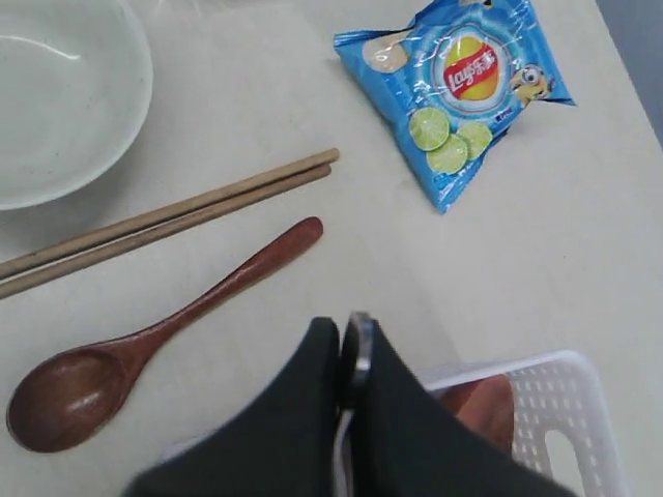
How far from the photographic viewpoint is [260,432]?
0.231ft

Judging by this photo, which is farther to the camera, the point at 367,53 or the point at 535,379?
the point at 367,53

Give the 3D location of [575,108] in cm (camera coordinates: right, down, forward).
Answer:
(20.3, -9.9, 42.7)

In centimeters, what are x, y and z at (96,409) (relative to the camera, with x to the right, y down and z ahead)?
(-10.6, 8.3, 23.4)

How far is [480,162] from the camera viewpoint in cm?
33.6

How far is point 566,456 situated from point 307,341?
32.5 cm

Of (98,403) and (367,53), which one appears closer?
(98,403)

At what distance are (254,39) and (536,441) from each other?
29.2cm

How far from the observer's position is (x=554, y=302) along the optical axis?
377 mm

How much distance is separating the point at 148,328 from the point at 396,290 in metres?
0.150

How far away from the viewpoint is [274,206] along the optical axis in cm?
30.4

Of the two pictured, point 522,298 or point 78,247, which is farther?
point 522,298

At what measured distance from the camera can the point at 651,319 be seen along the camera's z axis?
1.359 ft

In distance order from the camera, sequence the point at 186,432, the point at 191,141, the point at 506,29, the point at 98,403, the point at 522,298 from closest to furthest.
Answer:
the point at 98,403
the point at 186,432
the point at 191,141
the point at 506,29
the point at 522,298

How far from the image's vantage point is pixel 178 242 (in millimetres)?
278

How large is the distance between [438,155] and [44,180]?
0.737 ft

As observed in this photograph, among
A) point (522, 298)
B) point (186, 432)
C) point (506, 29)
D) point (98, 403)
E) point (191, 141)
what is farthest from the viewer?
point (522, 298)

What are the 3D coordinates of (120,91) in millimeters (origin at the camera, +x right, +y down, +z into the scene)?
(-104, -68, 256)

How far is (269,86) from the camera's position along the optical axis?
31.7 centimetres

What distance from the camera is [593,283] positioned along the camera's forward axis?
397mm

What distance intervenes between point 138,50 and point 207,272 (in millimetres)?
117

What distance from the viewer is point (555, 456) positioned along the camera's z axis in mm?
349

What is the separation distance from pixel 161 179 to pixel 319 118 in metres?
0.107
